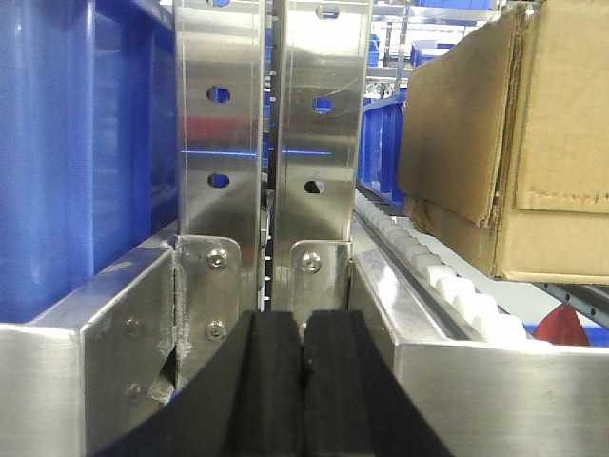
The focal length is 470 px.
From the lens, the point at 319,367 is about 81 mm away.
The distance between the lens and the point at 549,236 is 327 mm.
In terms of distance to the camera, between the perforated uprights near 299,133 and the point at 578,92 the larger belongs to the point at 578,92.
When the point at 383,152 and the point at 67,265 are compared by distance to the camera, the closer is the point at 67,265.
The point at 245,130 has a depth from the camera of 259 mm.
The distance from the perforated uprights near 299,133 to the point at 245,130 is 32 mm.
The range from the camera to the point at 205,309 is 283 mm.
